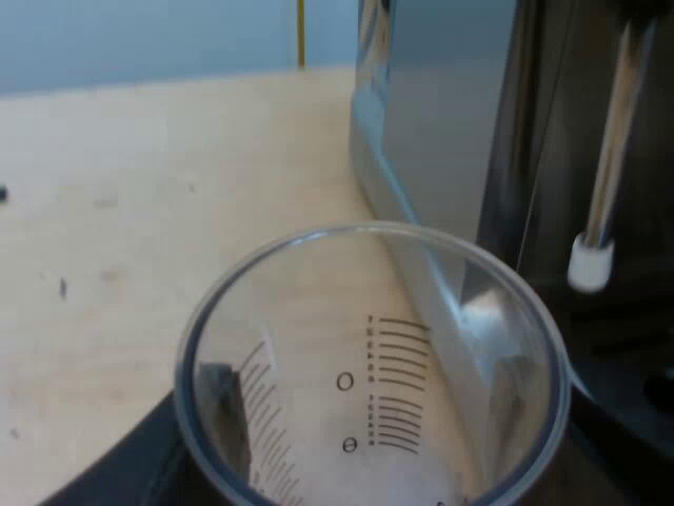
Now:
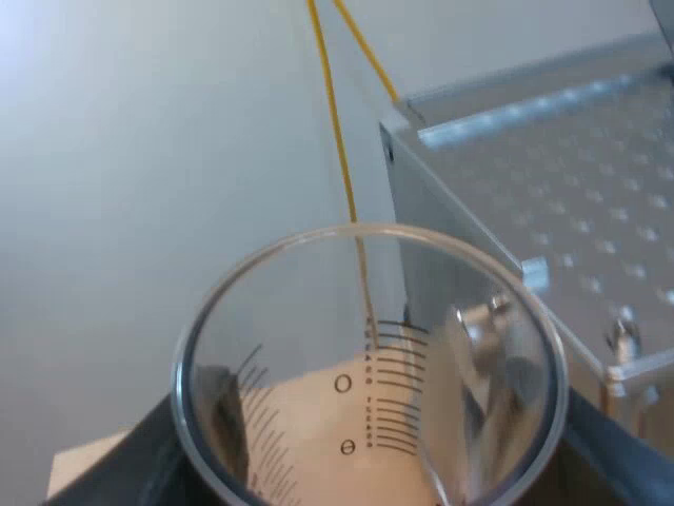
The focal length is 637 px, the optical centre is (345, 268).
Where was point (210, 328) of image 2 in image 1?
moved
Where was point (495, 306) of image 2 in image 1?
moved
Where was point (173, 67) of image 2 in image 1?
out of view
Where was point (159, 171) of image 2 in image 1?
out of view
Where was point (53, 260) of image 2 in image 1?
out of view
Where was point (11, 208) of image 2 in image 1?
out of view
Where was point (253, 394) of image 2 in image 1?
moved
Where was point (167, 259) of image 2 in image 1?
out of view
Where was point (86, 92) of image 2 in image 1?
out of view
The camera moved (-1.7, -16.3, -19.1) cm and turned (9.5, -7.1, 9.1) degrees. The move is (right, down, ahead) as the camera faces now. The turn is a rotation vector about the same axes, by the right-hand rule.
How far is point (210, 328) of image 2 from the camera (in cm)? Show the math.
In image 1: it moved, so can't triangulate
Depth ~ 9.7 cm
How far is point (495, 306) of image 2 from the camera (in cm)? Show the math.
In image 1: it moved, so can't triangulate
Depth ~ 10.3 cm
